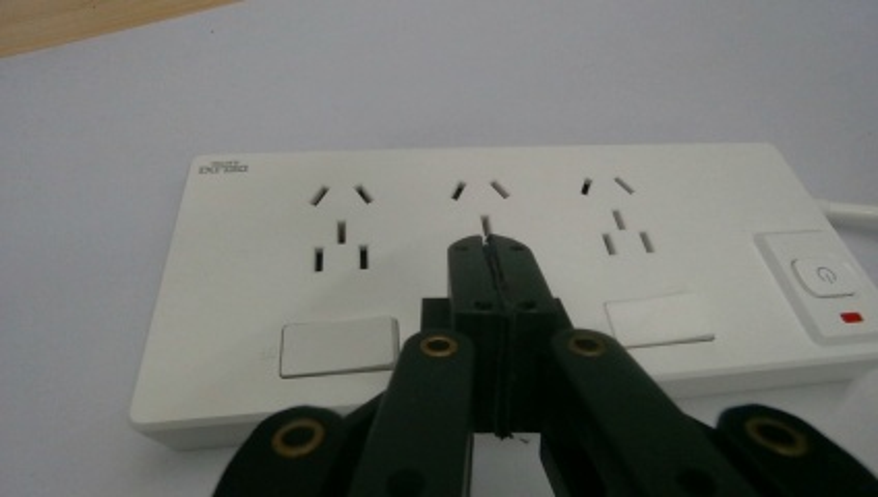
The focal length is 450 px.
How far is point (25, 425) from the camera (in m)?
0.12
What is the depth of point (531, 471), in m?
0.12
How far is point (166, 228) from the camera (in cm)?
15.8
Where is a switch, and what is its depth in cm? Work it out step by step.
Location: (328, 346)
Opposite edges: (337, 322), (341, 374)
Size in pixels = √((341 - 337)² + (374 - 322)²) = 52 px
Actual size ≈ 1.3 cm
Distance from the camera = focal length · actual size / size in pixels = 450 · 1.3 / 52 = 11.2 cm
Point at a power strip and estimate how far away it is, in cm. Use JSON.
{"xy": [696, 261], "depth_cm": 13.9}
